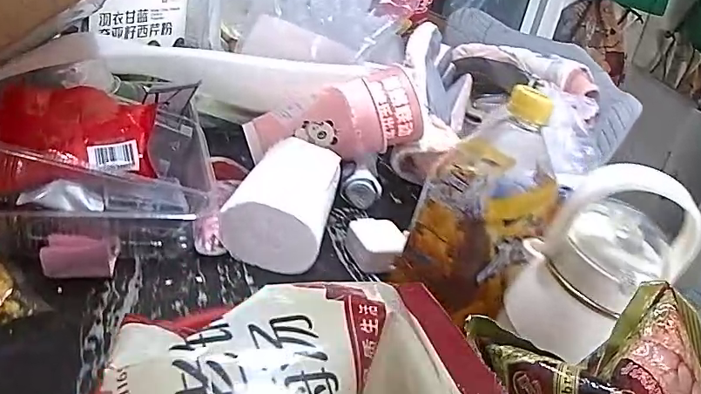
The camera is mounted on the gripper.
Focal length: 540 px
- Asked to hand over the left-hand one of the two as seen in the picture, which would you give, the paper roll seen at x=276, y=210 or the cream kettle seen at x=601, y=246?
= the paper roll
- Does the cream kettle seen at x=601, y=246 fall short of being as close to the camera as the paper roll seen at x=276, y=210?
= no
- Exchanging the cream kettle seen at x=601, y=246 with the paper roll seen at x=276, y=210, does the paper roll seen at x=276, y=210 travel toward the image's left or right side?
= right
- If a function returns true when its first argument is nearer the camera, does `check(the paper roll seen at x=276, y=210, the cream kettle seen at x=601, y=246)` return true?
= no
